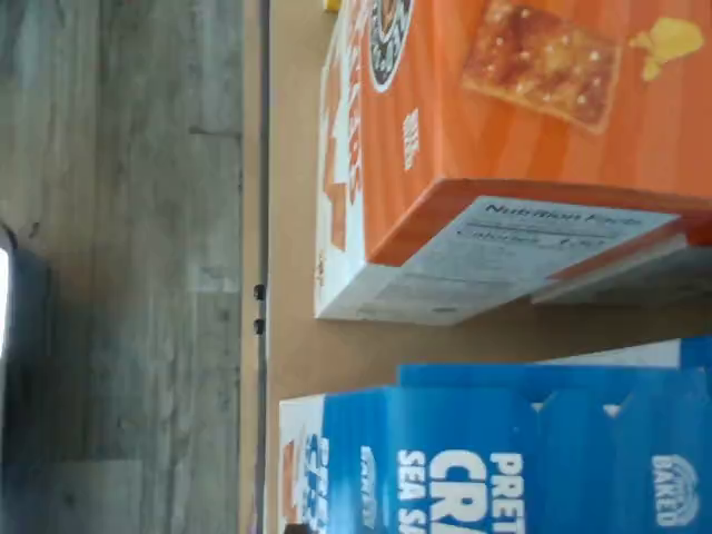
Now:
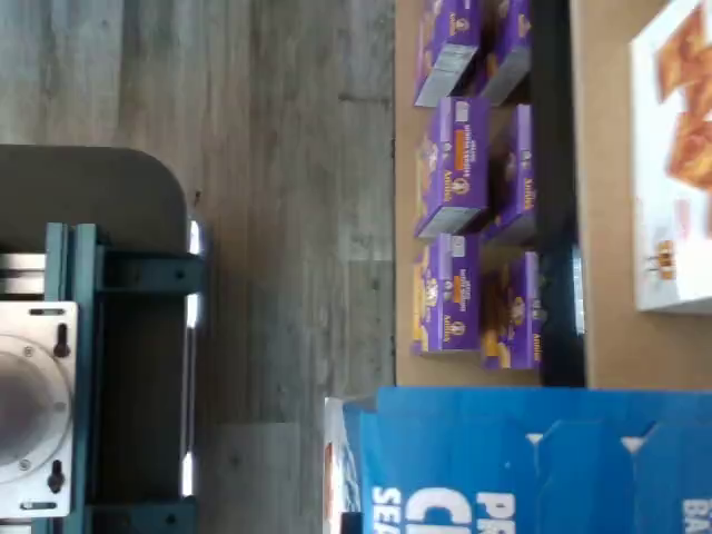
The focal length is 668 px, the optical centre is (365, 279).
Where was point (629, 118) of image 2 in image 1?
[315, 142]
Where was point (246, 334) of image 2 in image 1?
[85, 368]
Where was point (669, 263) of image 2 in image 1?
[322, 270]
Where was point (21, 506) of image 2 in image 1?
out of view
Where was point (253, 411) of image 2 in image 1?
[90, 448]
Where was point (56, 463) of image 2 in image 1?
out of view
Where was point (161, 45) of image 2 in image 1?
[4, 76]
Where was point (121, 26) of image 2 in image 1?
out of view
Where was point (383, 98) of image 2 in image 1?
[235, 133]
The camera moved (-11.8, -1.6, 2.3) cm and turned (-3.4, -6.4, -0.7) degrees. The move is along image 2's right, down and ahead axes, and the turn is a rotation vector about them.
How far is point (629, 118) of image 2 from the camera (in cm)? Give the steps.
Match in image 1: (315, 142)
Lens distortion: small
Without the rotation = (315, 142) rotated by (3.4, 6.4, 0.7) degrees = (392, 100)
Shift in x = 392 − 629 = -237 px
Pixels from centre = 392 − 365 = 27 px
Depth = (focal length × move right − pixels from centre × move ahead) ÷ shift = (668 × (-11.8) − 27 × 2.3) ÷ (-237) = (-7882.4 − 62.1) ÷ (-237) = -7944.5 ÷ (-237) = 33.5 cm
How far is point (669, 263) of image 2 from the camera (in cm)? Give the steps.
Match in image 1: (322, 270)
Lens distortion: small
Without the rotation = (322, 270) rotated by (3.4, 6.4, 0.7) degrees = (397, 230)
Shift in x = 397 − 669 = -272 px
Pixels from centre = 397 − 365 = 32 px
Depth = (focal length × move right − pixels from centre × move ahead) ÷ shift = (668 × (-11.8) − 32 × 2.3) ÷ (-272) = (-7882.4 − 73.6) ÷ (-272) = -7956 ÷ (-272) = 29.2 cm
